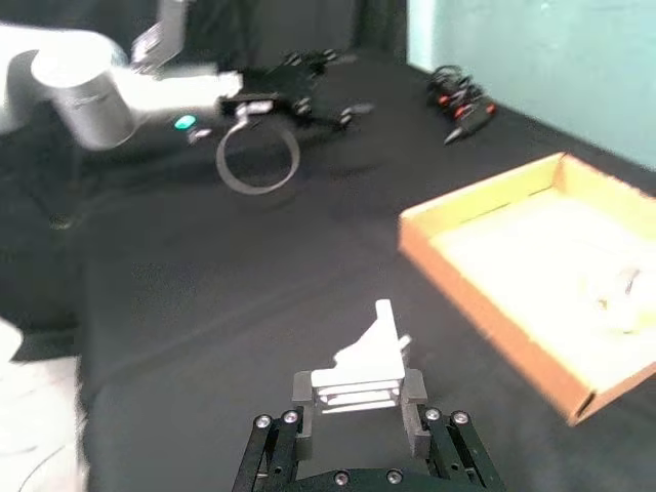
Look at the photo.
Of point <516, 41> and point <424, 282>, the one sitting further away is point <516, 41>.
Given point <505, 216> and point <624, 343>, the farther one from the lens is point <505, 216>.
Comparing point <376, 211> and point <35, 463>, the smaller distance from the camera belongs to point <376, 211>.
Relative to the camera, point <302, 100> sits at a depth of 0.390 m.
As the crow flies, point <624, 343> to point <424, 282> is 0.151 m.
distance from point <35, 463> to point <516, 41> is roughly 1.477 m
